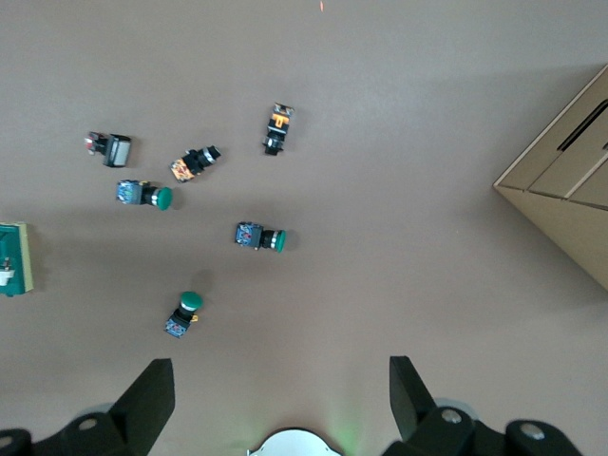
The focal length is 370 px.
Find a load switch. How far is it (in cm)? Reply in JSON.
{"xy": [14, 258], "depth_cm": 60.4}
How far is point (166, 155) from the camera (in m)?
0.592
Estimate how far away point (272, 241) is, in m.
0.595
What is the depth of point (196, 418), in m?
0.706
